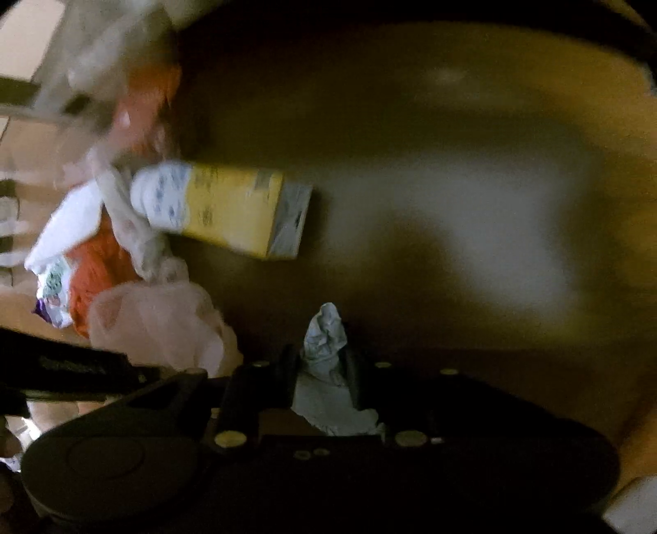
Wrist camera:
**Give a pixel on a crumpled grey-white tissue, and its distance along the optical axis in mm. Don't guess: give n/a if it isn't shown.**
[324, 340], 127 mm

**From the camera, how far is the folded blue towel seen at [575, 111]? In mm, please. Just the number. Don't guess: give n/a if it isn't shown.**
n/a

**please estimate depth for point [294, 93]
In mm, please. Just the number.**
191

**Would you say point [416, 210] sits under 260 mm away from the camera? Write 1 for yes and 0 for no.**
1

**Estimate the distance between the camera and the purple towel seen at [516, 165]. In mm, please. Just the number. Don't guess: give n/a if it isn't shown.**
n/a

